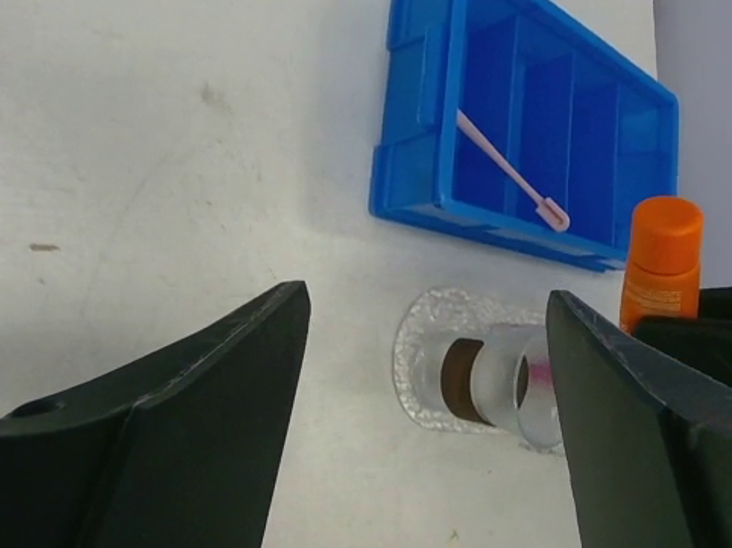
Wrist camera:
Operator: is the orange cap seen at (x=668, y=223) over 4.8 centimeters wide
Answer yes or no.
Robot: No
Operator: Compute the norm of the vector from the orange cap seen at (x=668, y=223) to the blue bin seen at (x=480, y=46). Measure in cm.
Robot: Around 32.5 centimeters
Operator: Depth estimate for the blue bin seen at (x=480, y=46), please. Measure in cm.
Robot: Around 52.2 centimeters
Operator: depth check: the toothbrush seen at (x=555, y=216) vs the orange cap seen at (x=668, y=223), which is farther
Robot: The toothbrush
